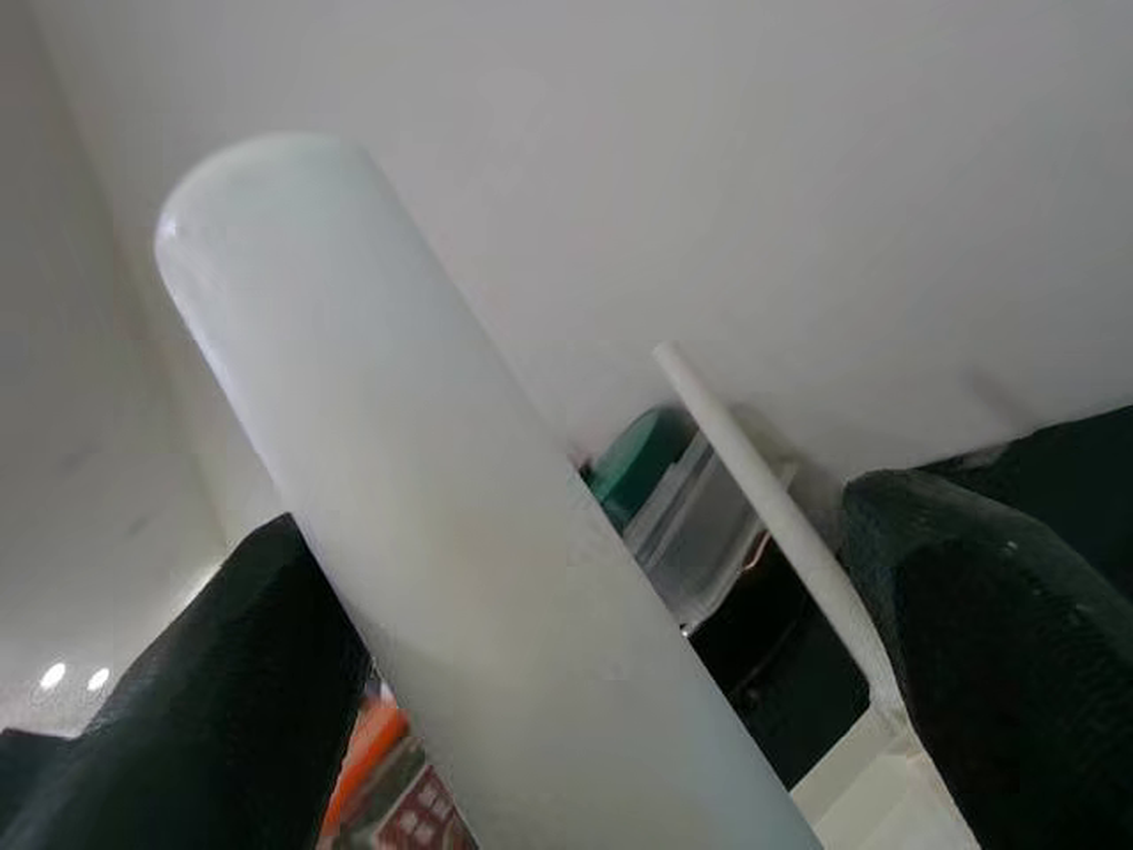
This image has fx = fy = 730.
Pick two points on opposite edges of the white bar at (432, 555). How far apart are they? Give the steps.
Physical span ≈ 2.8 cm
Edge pixels: (350, 610), (569, 467)
Span in pixels = √((569 - 350)² + (610 - 467)²) = 262 px
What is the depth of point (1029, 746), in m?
0.065
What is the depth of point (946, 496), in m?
0.081
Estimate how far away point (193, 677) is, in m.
0.062
